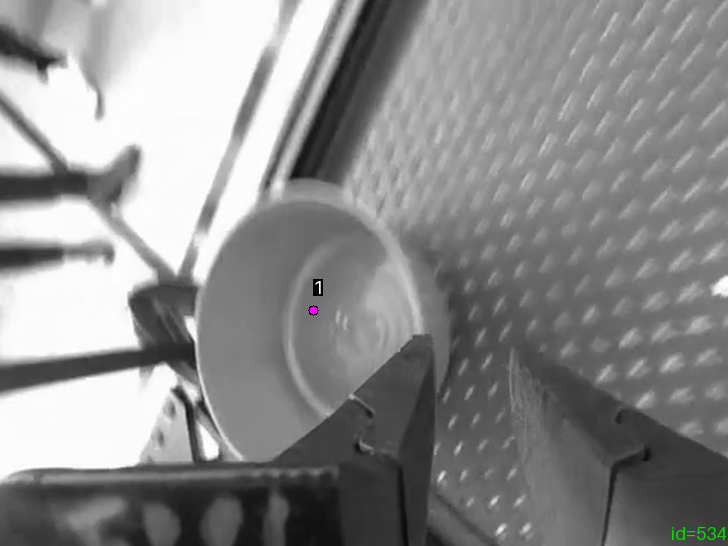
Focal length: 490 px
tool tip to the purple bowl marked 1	6.1 inches
